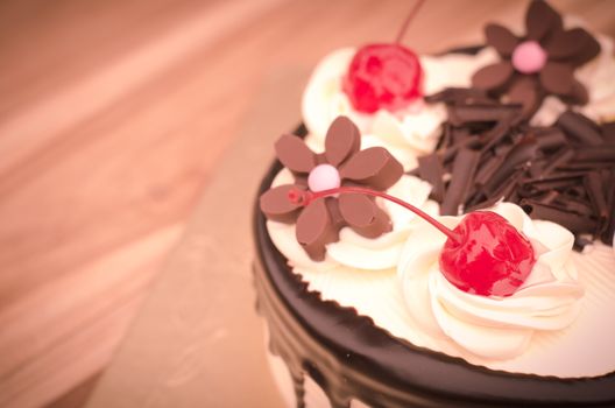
(1) What is the depth value of the red maraschino cherry at pixel column 466, row 245?
Solution: 7.9in.
(2) Exceeds 1.4in in width: the white frosting swirl at pixel column 383, row 122?
Solution: Yes.
(3) Work out how long the red maraschino cherry at pixel column 466, row 245 is.
Solution: 2.2in.
(4) Width across the chocolate flower decoration at pixel column 330, row 177, please.
Solution: 1.3in.
